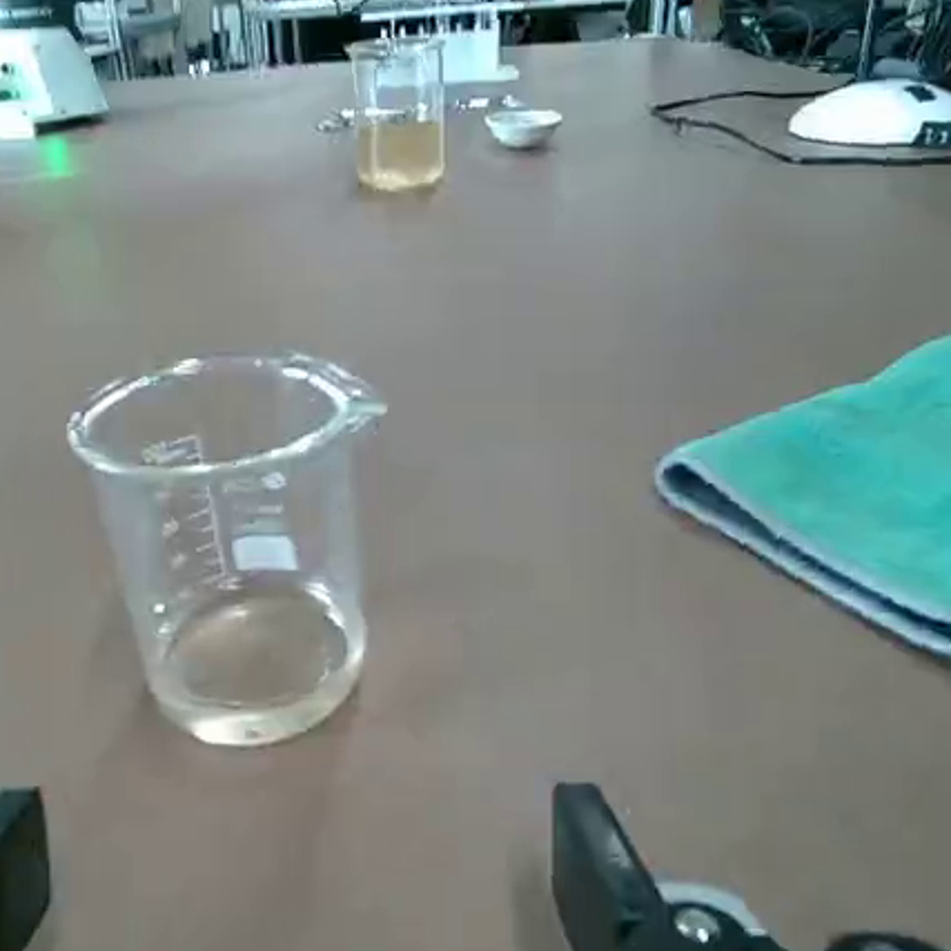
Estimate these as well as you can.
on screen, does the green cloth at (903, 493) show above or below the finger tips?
In the photo, the green cloth at (903, 493) is above the finger tips.
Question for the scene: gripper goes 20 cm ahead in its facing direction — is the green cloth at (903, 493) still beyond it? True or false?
False.
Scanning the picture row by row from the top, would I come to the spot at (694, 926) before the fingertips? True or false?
False.
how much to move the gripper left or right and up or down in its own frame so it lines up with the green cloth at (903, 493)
Move the gripper 162 mm to the right and 43 mm up.
